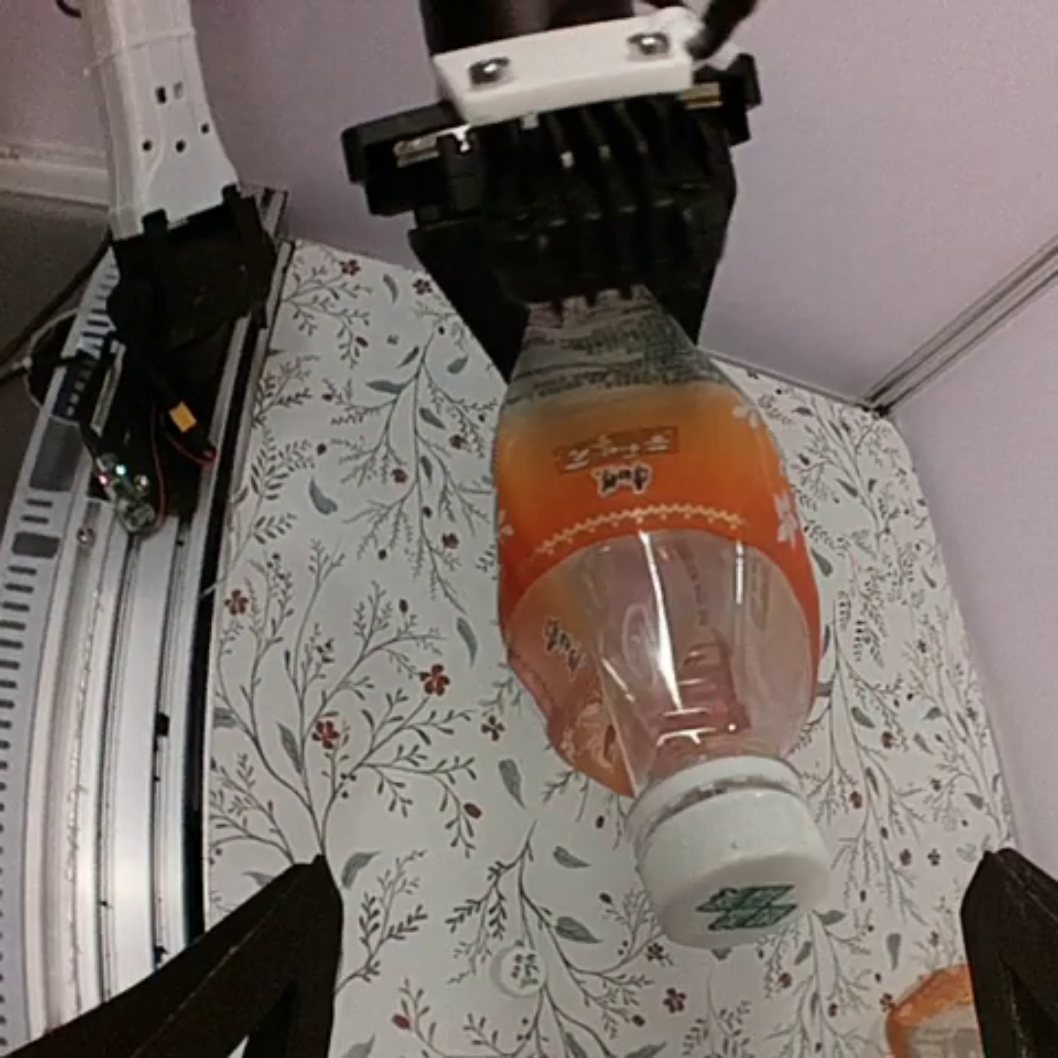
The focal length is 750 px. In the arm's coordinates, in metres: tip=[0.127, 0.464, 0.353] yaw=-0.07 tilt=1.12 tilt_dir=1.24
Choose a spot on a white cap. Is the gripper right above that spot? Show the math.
White cap: at (730, 849)
Going straight down, the gripper lands at: (362, 953)
Error right in the picture: about 0.011 m
Error up in the picture: about 0.009 m
Picture right, in the arm's axes = (cos(yaw), sin(yaw)) = (cos(-0.07), sin(-0.07)) = (0.998, -0.070)
Picture up, in the arm's axes = (-sin(yaw), cos(yaw)) = (0.070, 0.998)
Move = error right * picture right + error up * picture up = 0.011 * (0.998, -0.070) + 0.009 * (0.070, 0.998) = (0.012, 0.008) m
New position = tip + move = (0.127, 0.464) + (0.012, 0.008) = (0.139, 0.472) m
Distance to move = sqrt(0.012^2 + 0.008^2) = 0.014 m
Lined up (within 0.02 m)? 0.014 < 0.02, so yes
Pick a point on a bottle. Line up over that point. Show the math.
Bottle: at (655, 596)
Going straight down, the gripper lands at: (362, 953)
Error right in the picture: about 0.005 m
Error up in the picture: about 0.054 m
Picture right, in the arm's axes = (cos(yaw), sin(yaw)) = (cos(-0.07), sin(-0.07)) = (0.998, -0.070)
Picture up, in the arm's axes = (-sin(yaw), cos(yaw)) = (0.070, 0.998)
Move = error right * picture right + error up * picture up = 0.005 * (0.998, -0.070) + 0.054 * (0.070, 0.998) = (0.009, 0.054) m
New position = tip + move = (0.127, 0.464) + (0.009, 0.054) = (0.136, 0.518) m
Distance to move = sqrt(0.009^2 + 0.054^2) = 0.055 m
Lined up to begin with (within 0.02 m)? 0.055 >= 0.02, so no
